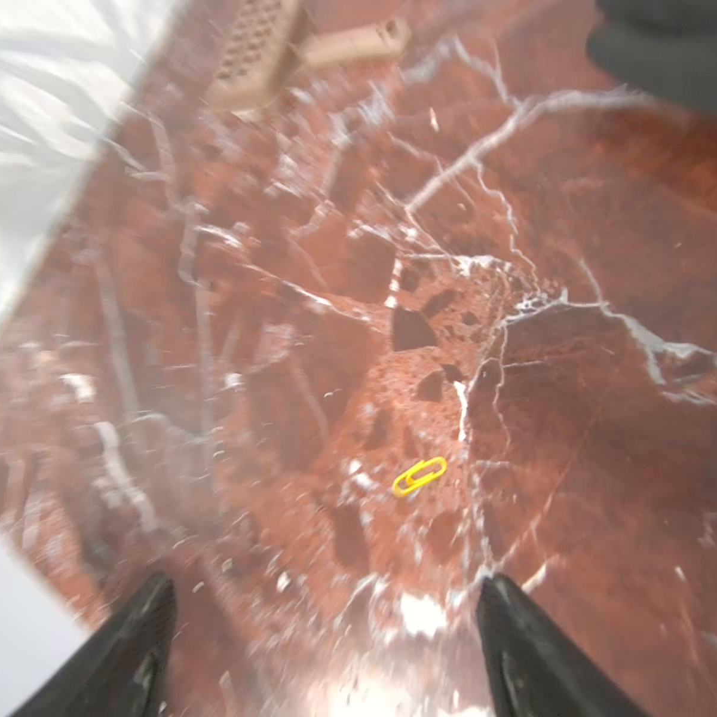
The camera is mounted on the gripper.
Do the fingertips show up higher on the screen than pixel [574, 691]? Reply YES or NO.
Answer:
YES.
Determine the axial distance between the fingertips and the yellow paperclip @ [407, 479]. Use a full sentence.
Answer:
Counting only the direction the gripper points, the yellow paperclip @ [407, 479] is ahead of the jaw tips by 3.8 in.
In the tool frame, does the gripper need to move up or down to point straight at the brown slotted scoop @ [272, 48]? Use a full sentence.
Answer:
For pointing at the brown slotted scoop @ [272, 48], the required vertical shift in the gripper's frame is up.
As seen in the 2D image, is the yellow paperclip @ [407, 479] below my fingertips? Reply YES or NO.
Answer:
NO.
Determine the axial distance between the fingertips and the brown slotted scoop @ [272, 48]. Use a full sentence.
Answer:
Counting only the direction the gripper points, the brown slotted scoop @ [272, 48] is ahead of the jaw tips by 12.6 in.
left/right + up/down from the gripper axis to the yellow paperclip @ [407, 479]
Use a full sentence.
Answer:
To line the gripper up with the yellow paperclip @ [407, 479] in its own frame, it should move 1.6 in right and 2.1 in down.
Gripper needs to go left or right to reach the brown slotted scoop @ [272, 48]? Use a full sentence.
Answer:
Aligning the TCP with the brown slotted scoop @ [272, 48] requires a shift to the left.
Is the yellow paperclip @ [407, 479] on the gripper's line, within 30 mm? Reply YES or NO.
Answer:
NO
